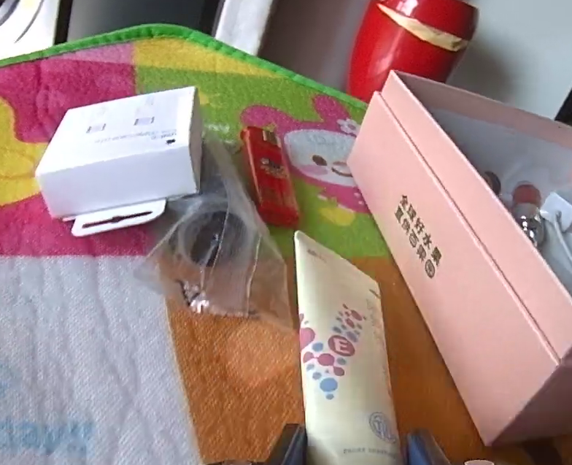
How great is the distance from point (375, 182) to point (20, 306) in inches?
7.59

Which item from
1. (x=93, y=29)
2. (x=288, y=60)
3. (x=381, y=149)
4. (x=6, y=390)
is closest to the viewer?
(x=6, y=390)

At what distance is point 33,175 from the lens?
9.79 inches

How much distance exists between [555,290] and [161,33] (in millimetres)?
351

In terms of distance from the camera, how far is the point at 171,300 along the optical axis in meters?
0.21

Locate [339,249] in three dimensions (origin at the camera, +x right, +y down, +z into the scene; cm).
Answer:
(2.6, 0.8, 26.5)

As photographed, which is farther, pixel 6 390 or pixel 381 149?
pixel 381 149

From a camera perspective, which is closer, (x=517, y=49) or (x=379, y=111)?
(x=379, y=111)

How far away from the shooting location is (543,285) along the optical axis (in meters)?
0.17

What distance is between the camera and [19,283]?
0.19m

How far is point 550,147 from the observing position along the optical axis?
13.87 inches

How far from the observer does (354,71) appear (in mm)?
1277

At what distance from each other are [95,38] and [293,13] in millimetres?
1072

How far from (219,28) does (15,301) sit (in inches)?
42.65

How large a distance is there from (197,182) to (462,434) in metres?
0.15

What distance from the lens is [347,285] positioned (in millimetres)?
191

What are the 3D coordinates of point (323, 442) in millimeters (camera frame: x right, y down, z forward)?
(9, 54, 133)

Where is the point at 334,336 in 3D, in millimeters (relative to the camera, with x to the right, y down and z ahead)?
(15, 31, 163)

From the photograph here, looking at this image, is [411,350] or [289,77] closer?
[411,350]

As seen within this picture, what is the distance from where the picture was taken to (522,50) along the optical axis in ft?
5.00

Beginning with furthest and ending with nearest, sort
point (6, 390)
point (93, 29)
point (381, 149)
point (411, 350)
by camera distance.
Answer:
point (93, 29) → point (381, 149) → point (411, 350) → point (6, 390)

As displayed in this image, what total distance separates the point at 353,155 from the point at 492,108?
0.313 ft

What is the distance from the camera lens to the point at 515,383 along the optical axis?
0.18m
